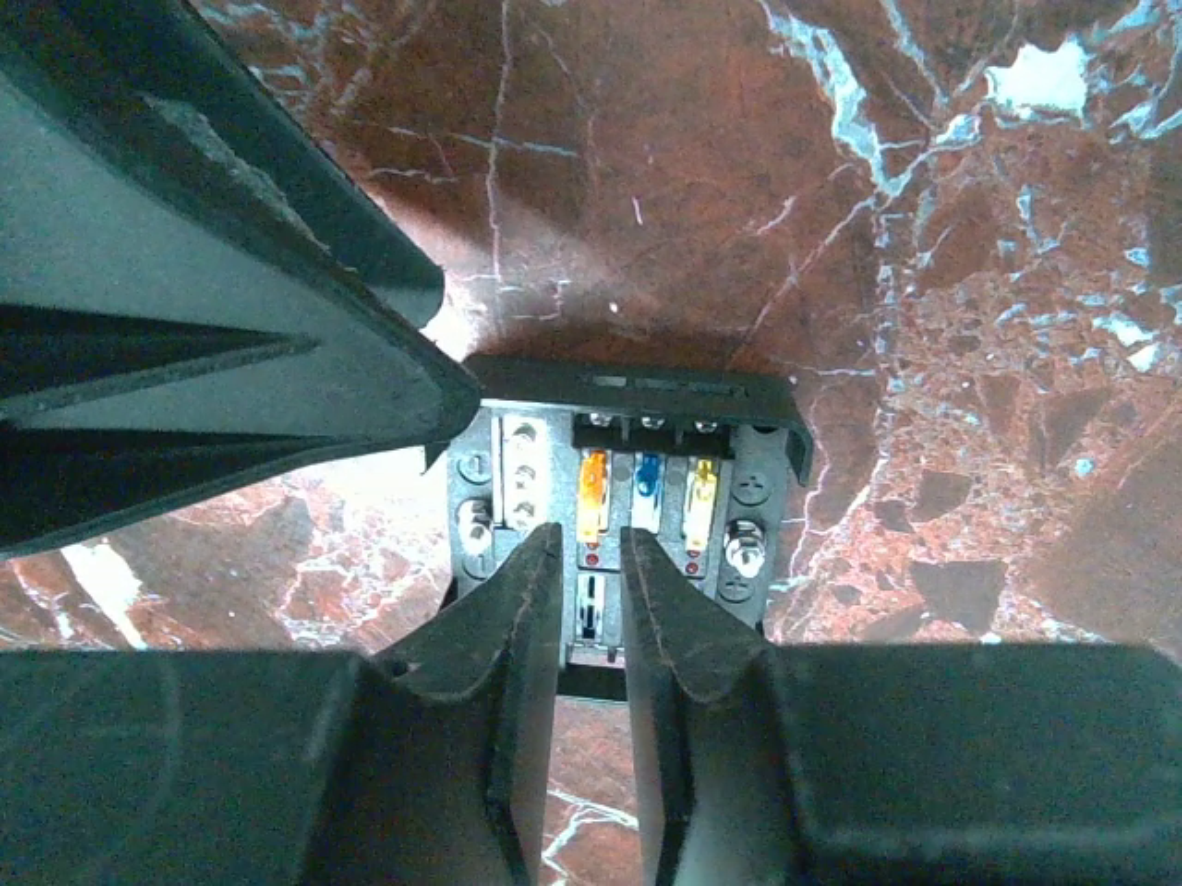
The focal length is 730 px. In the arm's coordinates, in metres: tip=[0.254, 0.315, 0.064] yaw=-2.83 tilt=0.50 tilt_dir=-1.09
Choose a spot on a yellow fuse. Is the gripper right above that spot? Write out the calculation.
Yellow fuse: pixel (593, 475)
Spot straight below the gripper: (581, 489)
Offset right in the image ≈ 0.003 m
Offset up in the image ≈ 0.004 m
Image right, in the arm's axes = (cos(yaw), sin(yaw)) = (cos(-2.83), sin(-2.83)) = (-0.952, -0.307)
Image up, in the arm's axes = (-sin(yaw), cos(yaw)) = (0.307, -0.952)
Move = offset right × image right + offset up × image up = 0.003 × (-0.952, -0.307) + 0.004 × (0.307, -0.952) = (-0.002, -0.005) m
Target = tip + move = (0.254, 0.315) + (-0.002, -0.005) = (0.252, 0.310) m
Distance to move = √((-0.002)² + (-0.005)²) = 0.005 m
Lined up (within 0.02 m)? 0.005 < 0.02, so yes
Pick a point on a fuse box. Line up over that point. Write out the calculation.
Fuse box: pixel (687, 456)
Spot straight below the gripper: (581, 489)
Offset right in the image ≈ 0.024 m
Offset up in the image ≈ 0.010 m
Image right, in the arm's axes = (cos(yaw), sin(yaw)) = (cos(-2.83), sin(-2.83)) = (-0.952, -0.307)
Image up, in the arm's axes = (-sin(yaw), cos(yaw)) = (0.307, -0.952)
Move = offset right × image right + offset up × image up = 0.024 × (-0.952, -0.307) + 0.010 × (0.307, -0.952) = (-0.020, -0.017) m
Target = tip + move = (0.254, 0.315) + (-0.020, -0.017) = (0.234, 0.298) m
Distance to move = √((-0.020)² + (-0.017)²) = 0.026 m
Lined up to begin with (within 0.02 m)? 0.026 ≥ 0.02, so no
